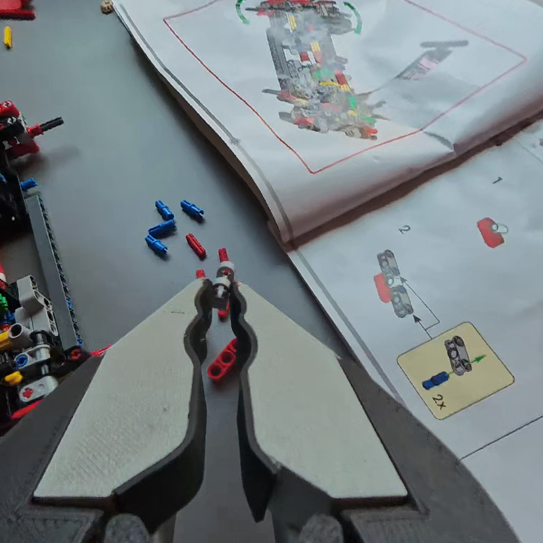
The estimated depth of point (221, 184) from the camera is 9 in.
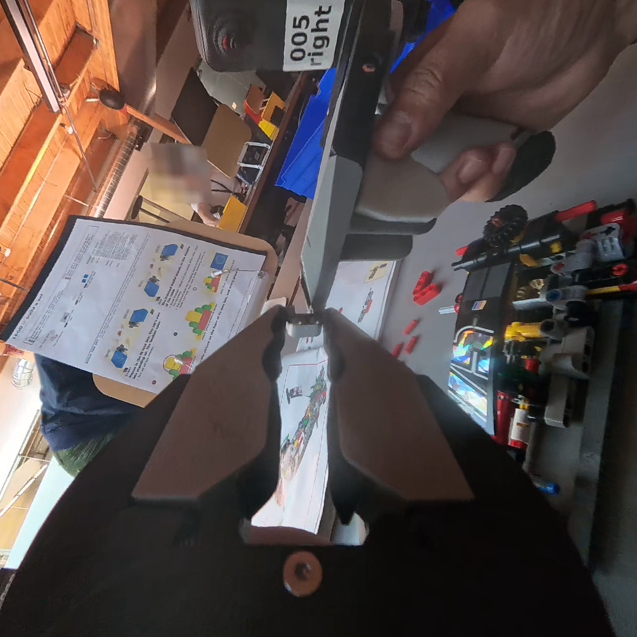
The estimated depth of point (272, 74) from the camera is 161 in.
